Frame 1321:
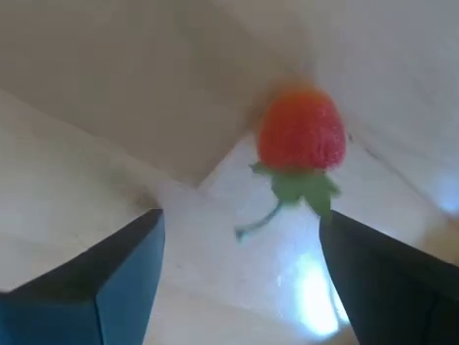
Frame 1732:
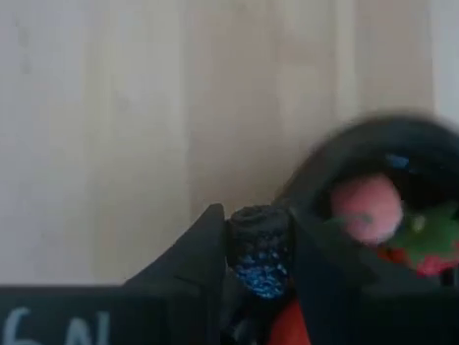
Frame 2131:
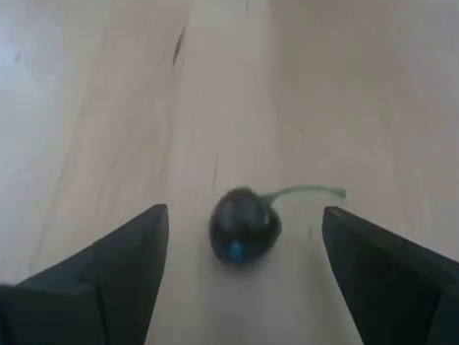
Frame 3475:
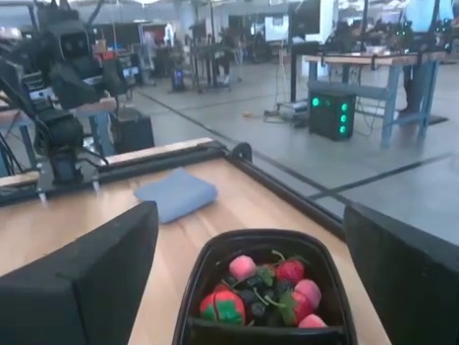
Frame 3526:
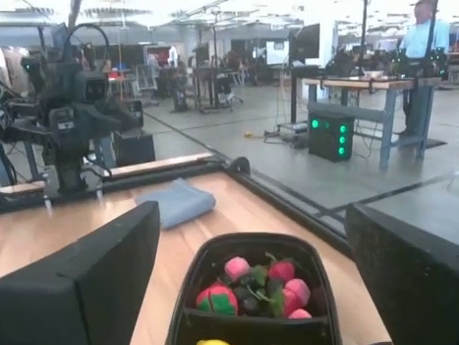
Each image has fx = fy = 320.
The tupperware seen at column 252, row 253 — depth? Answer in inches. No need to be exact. Approximately 17 inches.
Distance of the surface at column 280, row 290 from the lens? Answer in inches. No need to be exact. Estimated at 14 inches.
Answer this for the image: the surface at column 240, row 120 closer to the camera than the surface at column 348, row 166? no
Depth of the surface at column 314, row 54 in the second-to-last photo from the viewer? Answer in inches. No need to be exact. Roughly 140 inches from the viewpoint.
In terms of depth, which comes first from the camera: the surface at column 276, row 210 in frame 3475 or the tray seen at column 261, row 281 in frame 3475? It's the tray seen at column 261, row 281 in frame 3475.
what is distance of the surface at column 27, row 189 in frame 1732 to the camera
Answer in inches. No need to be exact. It's roughly 6 inches from the lens.
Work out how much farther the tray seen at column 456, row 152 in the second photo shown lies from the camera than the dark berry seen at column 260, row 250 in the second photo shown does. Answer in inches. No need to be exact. by 2 inches
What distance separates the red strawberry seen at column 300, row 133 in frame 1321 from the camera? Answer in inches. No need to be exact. It's about 4 inches away.
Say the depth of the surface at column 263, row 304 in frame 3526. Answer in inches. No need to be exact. Depth: 14 inches.
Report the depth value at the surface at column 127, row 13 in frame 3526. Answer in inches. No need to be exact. That's 181 inches.
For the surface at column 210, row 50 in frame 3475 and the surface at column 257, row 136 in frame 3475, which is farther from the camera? It's the surface at column 210, row 50 in frame 3475.
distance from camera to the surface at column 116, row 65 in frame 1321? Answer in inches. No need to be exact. Its depth is about 3 inches.
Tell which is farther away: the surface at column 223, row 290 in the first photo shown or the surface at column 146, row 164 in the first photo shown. That would be the surface at column 223, row 290 in the first photo shown.
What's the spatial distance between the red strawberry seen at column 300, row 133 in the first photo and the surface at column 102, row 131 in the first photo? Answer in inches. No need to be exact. approx 2 inches
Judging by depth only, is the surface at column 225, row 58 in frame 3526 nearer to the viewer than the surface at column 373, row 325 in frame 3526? no
